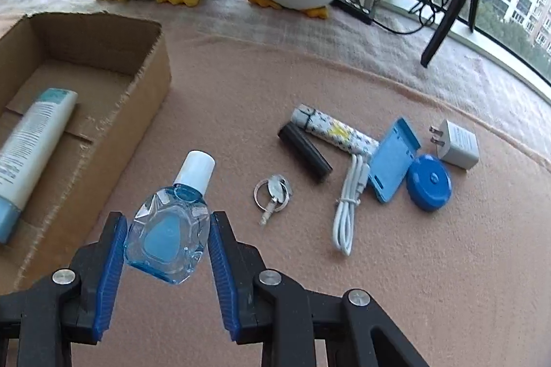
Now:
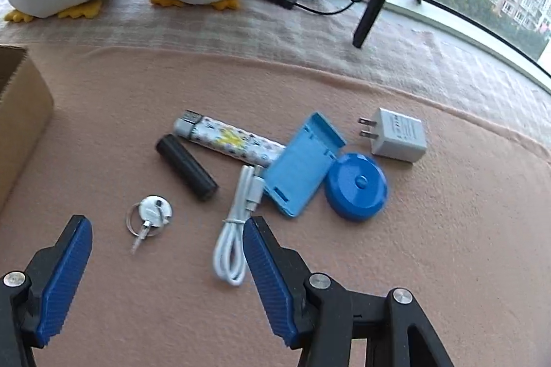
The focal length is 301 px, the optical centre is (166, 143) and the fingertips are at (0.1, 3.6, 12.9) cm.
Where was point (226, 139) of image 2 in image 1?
[335, 131]
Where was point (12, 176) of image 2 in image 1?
[134, 146]
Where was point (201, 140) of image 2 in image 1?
[316, 130]
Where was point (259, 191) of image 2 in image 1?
[366, 177]
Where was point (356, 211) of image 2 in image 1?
[431, 202]
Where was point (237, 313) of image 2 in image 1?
[344, 282]
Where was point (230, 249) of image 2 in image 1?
[344, 224]
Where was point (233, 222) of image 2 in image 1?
[347, 201]
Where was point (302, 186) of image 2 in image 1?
[392, 177]
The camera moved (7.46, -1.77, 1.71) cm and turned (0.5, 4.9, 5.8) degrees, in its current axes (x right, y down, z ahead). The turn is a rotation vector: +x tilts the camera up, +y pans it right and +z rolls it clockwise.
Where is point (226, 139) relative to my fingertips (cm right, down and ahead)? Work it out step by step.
Match in image 1: (335, 131)
Lens distortion: too large to triangulate
Estimated depth ≈ 21.0 cm
Right of the camera = (x − centre x) × depth ÷ focal length = (226 − 166) × 21.0 ÷ 301 = 4.2 cm
Down from the camera = (y − centre y) × depth ÷ focal length = (139 − 143) × 21.0 ÷ 301 = -0.3 cm
Offset = (right, down, depth) − fingertips = (4.2, -0.3, 21.0) − (0.1, 3.6, 12.9) = (4.1, -3.9, 8.1) cm
Would closing now pinch that exact spot? no
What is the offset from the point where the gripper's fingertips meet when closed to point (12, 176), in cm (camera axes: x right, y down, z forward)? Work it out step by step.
Match in image 1: (134, 146)
Lens distortion: too large to triangulate
Estimated depth ≈ 21.0 cm
Right of the camera ≈ -11.9 cm
Down from the camera ≈ 2.6 cm
Offset = (right, down, depth) − fingertips = (-11.9, 2.6, 21.0) − (0.1, 3.6, 12.9) = (-12.0, -1.0, 8.1) cm
Would closing now pinch that exact spot? no
